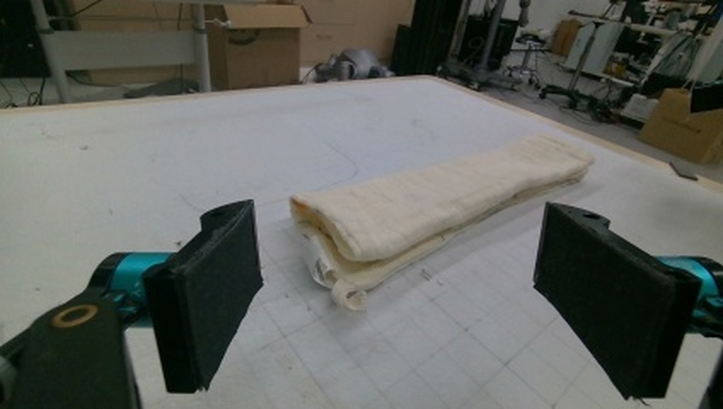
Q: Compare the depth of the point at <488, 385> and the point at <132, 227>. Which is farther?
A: The point at <132, 227>.
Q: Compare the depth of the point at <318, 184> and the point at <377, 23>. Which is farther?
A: The point at <377, 23>.
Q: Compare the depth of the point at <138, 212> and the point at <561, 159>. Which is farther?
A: The point at <561, 159>.
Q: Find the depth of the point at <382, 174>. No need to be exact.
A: 0.33 meters.
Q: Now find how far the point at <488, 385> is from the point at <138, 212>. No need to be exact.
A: 0.23 meters.
